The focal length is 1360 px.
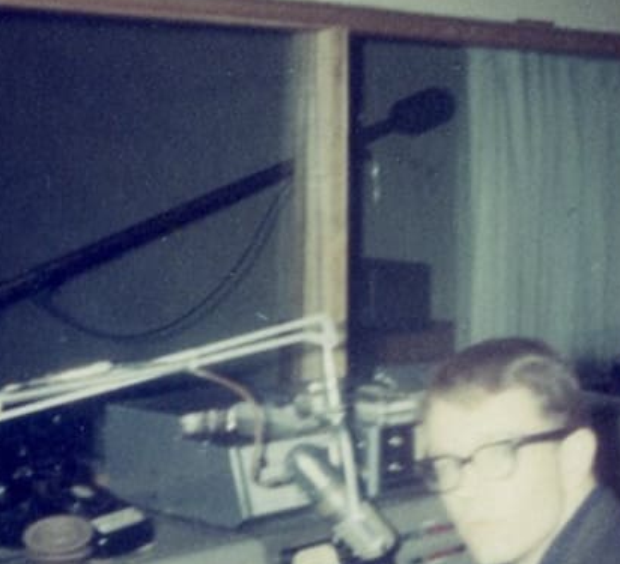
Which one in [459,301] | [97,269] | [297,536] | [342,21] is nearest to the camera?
[297,536]

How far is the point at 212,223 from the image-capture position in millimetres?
4761

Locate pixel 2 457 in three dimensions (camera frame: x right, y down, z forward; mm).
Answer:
(-495, 283, 2178)

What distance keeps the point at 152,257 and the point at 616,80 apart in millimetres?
1997

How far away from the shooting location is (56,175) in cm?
534

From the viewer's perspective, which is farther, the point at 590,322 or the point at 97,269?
the point at 97,269

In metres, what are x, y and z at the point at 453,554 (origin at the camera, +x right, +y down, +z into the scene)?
(0.24, 0.45, 2.22)

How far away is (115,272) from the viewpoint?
16.8 ft

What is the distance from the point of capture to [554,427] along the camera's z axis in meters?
1.63

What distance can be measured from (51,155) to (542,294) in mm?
2502

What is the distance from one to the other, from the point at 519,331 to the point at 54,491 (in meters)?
1.71

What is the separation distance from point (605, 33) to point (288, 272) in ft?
3.85

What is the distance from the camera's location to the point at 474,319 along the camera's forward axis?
334 cm

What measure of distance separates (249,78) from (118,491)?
2701mm

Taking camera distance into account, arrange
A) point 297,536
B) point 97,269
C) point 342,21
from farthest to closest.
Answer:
point 97,269, point 342,21, point 297,536

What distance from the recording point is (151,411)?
7.21ft

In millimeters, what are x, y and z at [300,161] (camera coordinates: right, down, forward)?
(-21, -251, 2891)

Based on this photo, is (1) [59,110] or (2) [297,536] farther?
(1) [59,110]

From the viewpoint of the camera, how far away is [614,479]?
2586 millimetres

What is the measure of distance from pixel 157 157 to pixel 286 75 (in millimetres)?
2147

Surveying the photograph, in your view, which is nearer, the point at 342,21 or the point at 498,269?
the point at 342,21

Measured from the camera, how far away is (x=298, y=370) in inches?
114

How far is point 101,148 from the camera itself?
518 cm
